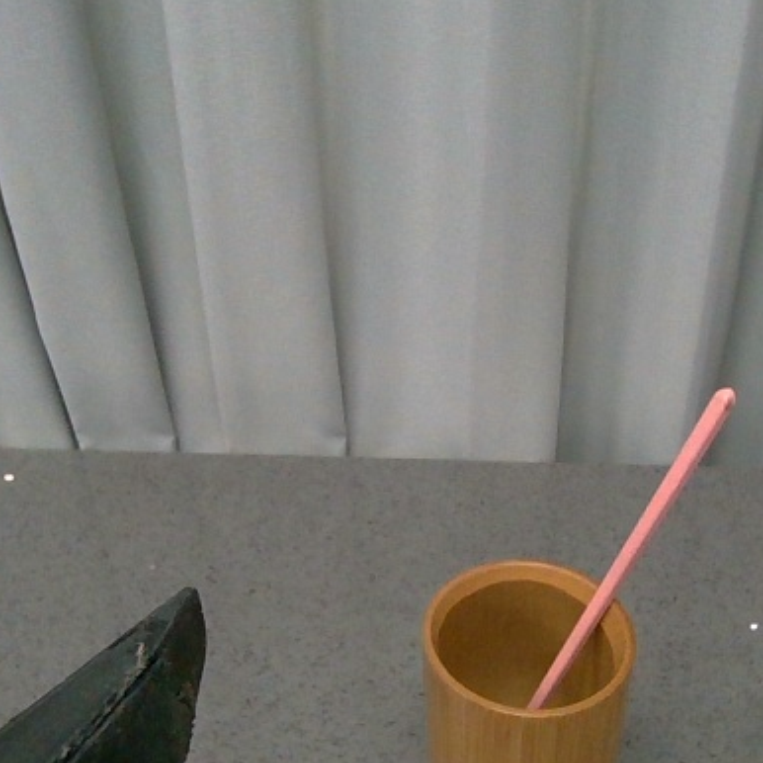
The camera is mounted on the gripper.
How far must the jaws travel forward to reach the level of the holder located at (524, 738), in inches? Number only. 4.4
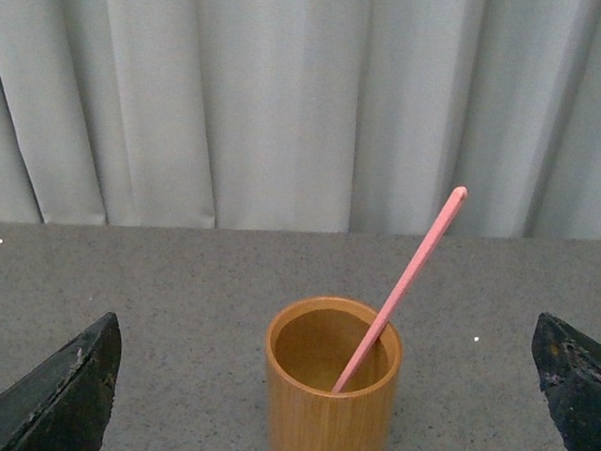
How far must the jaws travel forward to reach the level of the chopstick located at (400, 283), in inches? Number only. 6.6
